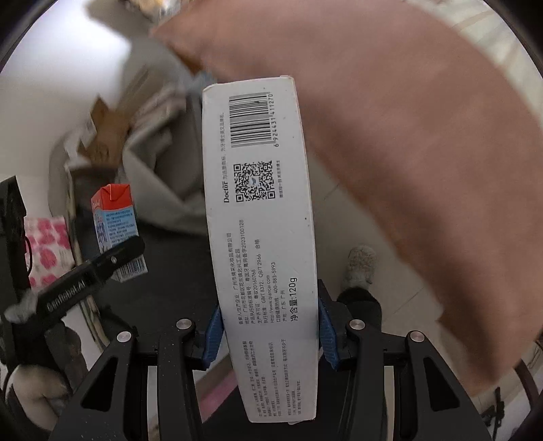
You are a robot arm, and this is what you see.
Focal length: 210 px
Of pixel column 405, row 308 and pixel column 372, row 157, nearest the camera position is pixel column 372, row 157.
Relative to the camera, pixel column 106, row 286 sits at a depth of 41.5 cm.
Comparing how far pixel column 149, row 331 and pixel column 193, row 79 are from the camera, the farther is pixel column 193, row 79.
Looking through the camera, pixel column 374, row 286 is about 78.1 cm away.
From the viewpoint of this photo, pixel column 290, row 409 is 10.0 cm away.
